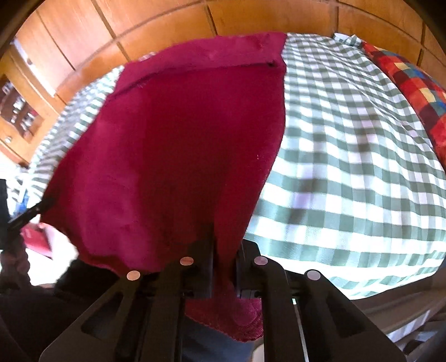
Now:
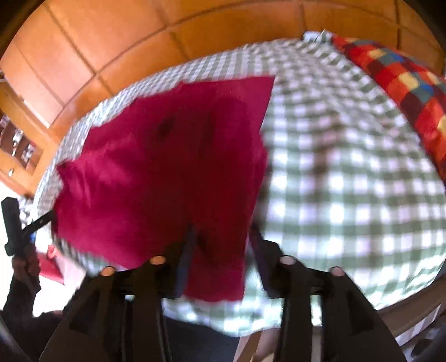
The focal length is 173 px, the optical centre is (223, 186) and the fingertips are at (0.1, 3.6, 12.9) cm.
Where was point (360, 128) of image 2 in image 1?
[389, 123]
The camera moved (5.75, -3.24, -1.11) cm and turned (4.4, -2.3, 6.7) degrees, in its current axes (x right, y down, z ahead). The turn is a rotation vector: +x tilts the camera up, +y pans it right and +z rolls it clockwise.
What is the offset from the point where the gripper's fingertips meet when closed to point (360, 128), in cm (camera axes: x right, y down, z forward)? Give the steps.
In image 1: (389, 123)
Lens distortion: too large to triangulate
Depth ≈ 14.1 cm
Right of the camera ≈ 15.5 cm
Down from the camera ≈ -6.6 cm
Offset = (right, down, depth) - fingertips = (15.5, -6.6, 14.1) - (0.1, 3.6, 12.9) = (15.4, -10.2, 1.2) cm
Between the fingers? no
